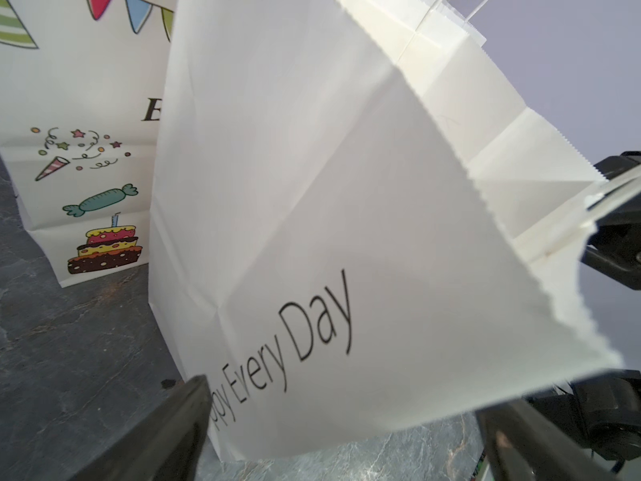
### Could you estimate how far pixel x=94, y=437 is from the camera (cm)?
19.9 cm.

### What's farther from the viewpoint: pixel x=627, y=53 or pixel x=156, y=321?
Pixel x=627, y=53.

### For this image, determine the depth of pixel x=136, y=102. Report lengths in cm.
14.8 cm.

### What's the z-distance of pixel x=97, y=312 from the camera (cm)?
23.6 cm.

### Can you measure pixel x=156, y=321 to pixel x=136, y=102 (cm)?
17.4 cm.

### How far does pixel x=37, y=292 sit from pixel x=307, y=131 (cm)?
27.5 cm.

